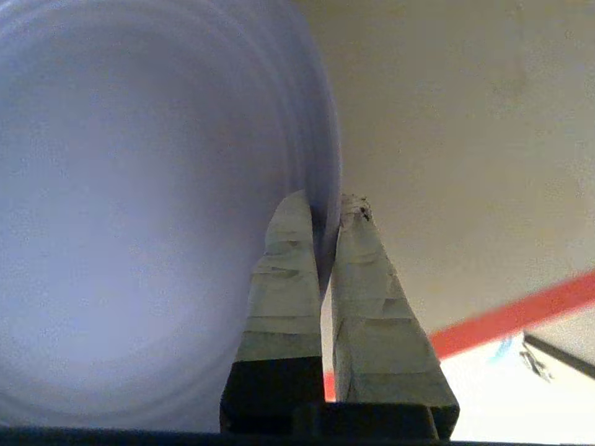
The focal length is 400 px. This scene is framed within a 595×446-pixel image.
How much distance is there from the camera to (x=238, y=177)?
0.154 m

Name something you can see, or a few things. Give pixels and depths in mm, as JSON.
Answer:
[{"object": "dish", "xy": [89, 204], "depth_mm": 161}]

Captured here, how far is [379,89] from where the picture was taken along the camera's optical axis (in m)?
0.147

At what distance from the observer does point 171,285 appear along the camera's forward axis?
0.158m

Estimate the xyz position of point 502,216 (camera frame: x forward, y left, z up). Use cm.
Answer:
(14.0, -7.1, 0.2)

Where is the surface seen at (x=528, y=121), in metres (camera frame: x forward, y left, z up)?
(0.138, -0.080, 0.035)

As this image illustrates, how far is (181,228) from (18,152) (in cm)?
7.7

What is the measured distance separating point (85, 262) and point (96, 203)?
0.96 inches

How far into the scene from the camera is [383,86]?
0.482ft

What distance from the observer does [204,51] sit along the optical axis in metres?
0.151

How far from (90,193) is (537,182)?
0.553 ft

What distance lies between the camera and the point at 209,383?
0.498 feet

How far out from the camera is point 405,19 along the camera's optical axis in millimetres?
148

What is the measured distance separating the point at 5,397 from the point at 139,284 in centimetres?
7.2

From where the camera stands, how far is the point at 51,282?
0.160 meters
